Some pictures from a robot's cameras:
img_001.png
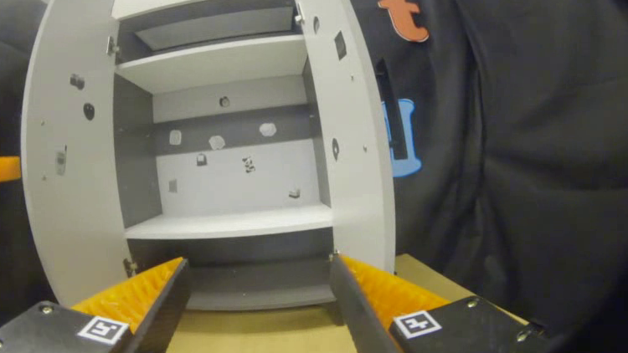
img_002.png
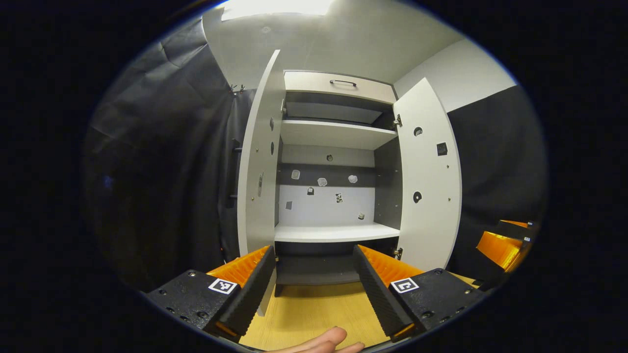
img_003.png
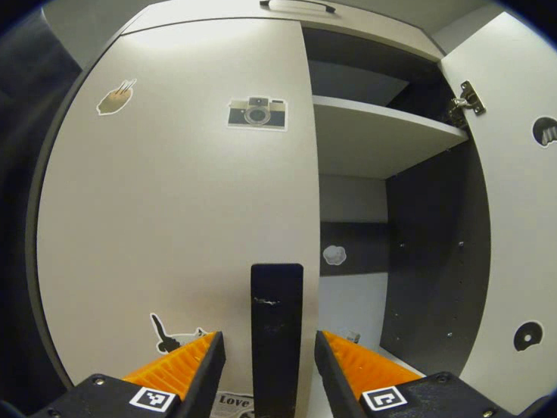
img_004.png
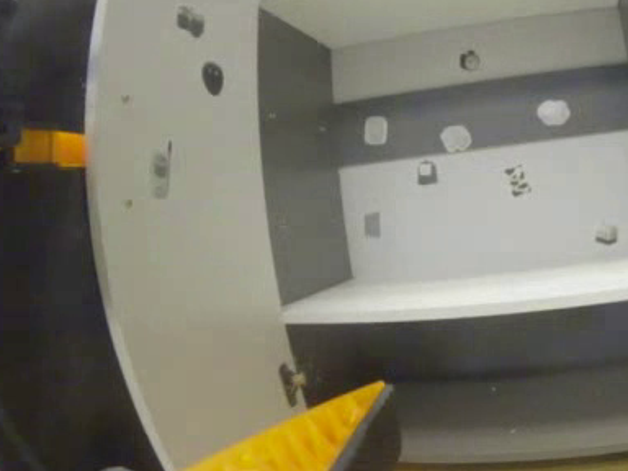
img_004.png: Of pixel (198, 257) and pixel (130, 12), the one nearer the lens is pixel (130, 12).
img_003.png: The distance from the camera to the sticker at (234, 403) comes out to 134 millimetres.
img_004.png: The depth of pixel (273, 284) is 647 millimetres.
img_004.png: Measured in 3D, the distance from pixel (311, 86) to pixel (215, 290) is 431 millimetres.
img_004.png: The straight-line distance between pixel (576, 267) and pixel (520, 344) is 224 millimetres.
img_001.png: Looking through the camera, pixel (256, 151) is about 814 millimetres away.
